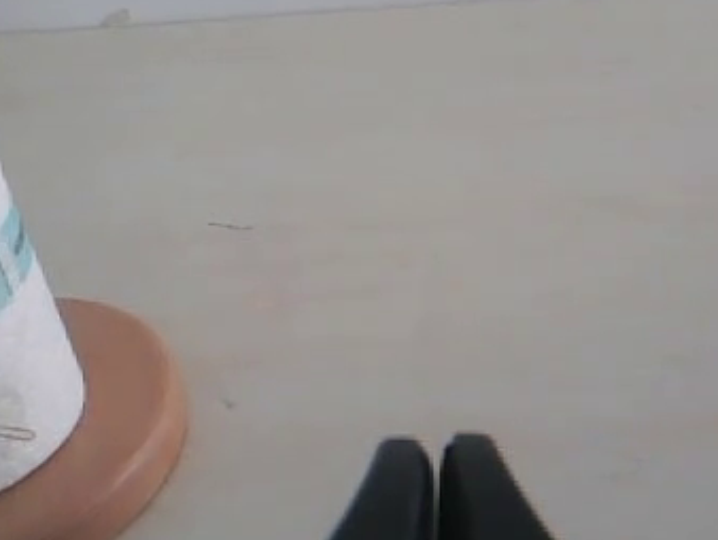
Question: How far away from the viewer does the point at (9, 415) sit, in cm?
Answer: I'd estimate 33 cm.

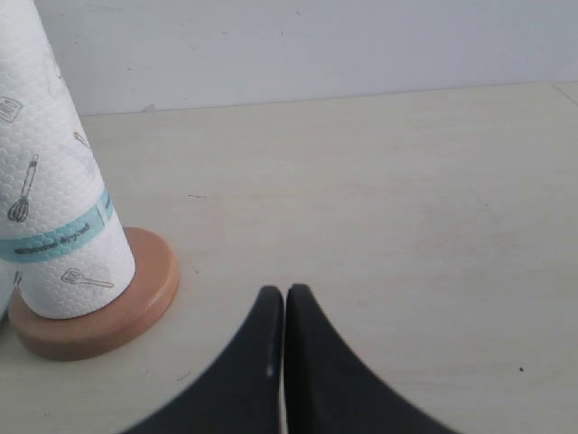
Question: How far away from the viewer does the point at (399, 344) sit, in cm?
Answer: I'd estimate 31 cm.

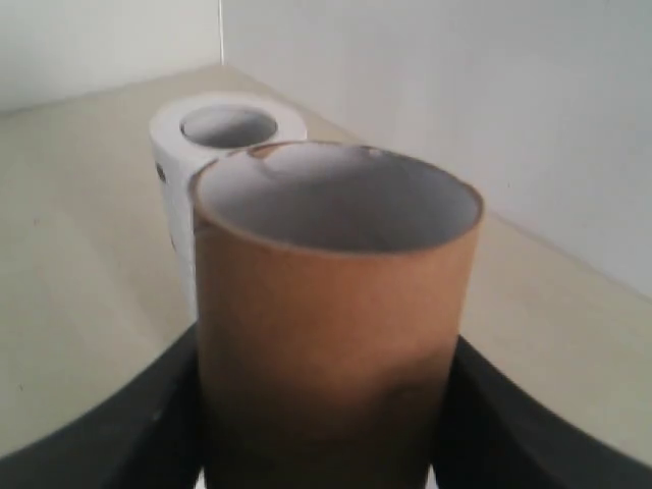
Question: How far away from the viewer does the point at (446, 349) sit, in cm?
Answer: I'd estimate 9 cm.

